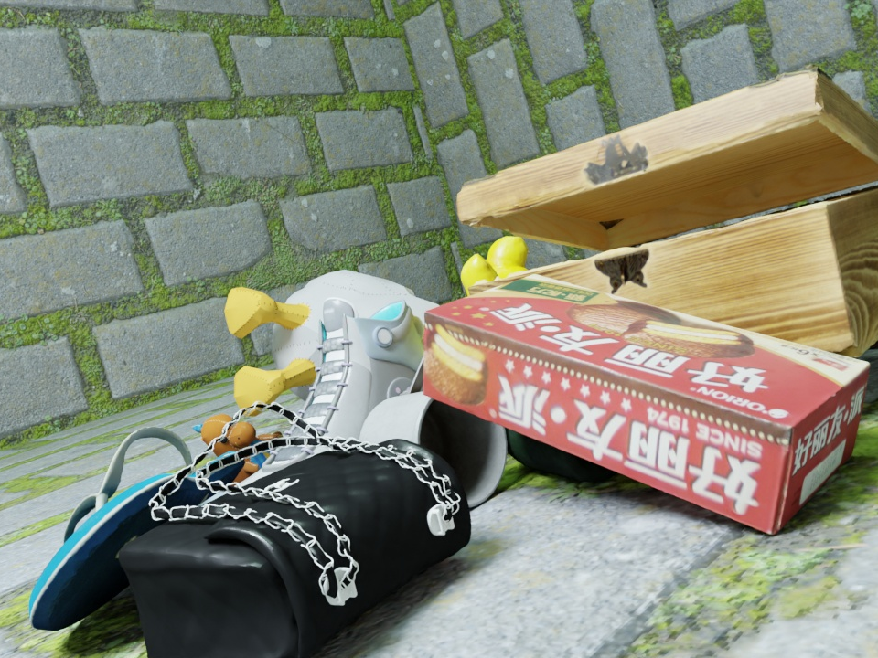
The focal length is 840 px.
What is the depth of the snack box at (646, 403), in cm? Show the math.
Edge pixels: (424, 341), (849, 456)
Physical size parallel to the image plane ≈ 25.6 cm
Apparent size = √((849 - 424)² + (456 - 341)²) = 440 px
Depth = focal length × physical size / apparent size = 840 × 25.6 / 440 = 48.9 cm
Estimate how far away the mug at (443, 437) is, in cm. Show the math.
Edge pixels: (376, 405), (499, 481)
Physical size parallel to the image plane ≈ 10.1 cm
Apparent size = √((499 - 376)² + (481 - 405)²) = 145 px
Depth = focal length × physical size / apparent size = 840 × 10.1 / 145 = 58.5 cm
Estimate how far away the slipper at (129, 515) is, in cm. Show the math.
Edge pixels: (186, 444), (31, 621)
Physical size parallel to the image plane ≈ 16.5 cm
Apparent size = √((186 - 31)² + (621 - 444)²) = 235 px
Depth = focal length × physical size / apparent size = 840 × 16.5 / 235 = 59.0 cm
